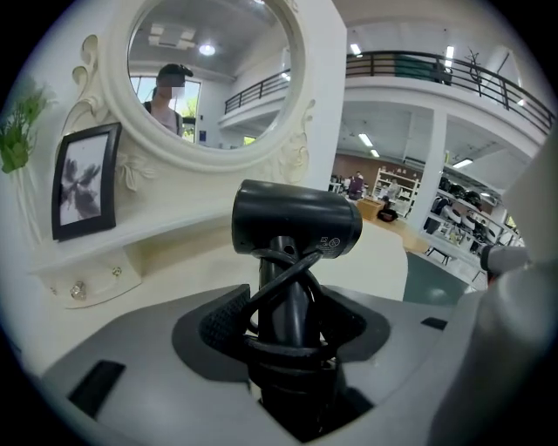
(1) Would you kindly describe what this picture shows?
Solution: A dark device with a cord wrapped around it stands in front of a white vanity with an ornate mirror and a framed picture, with a large two-level room in the background.
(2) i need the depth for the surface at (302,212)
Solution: 11.8 centimeters
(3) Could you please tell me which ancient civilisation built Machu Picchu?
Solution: Machu Picchu was built by the Inca civilisation.
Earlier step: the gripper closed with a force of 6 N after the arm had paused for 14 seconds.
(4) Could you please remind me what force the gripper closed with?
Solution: The gripper closed with a force of 6 N.
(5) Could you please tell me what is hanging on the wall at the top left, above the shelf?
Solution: A round mirror
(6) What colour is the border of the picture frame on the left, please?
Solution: Black
